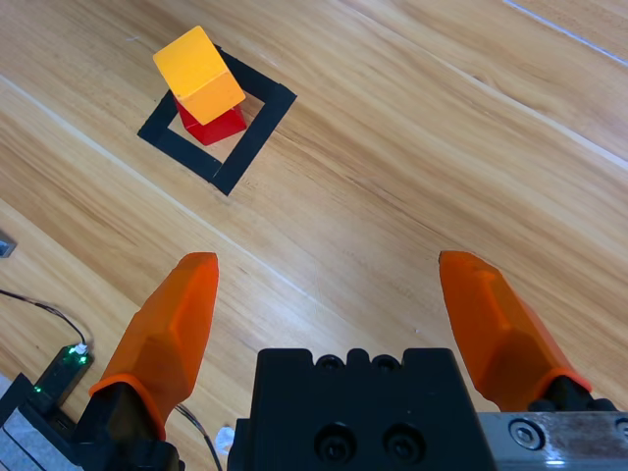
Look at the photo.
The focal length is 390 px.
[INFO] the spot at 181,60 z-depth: 24.7 cm
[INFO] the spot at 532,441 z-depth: 7.2 cm
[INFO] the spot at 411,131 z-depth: 30.7 cm
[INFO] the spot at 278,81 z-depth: 32.4 cm
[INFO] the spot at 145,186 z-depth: 33.0 cm
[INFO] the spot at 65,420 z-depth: 31.6 cm
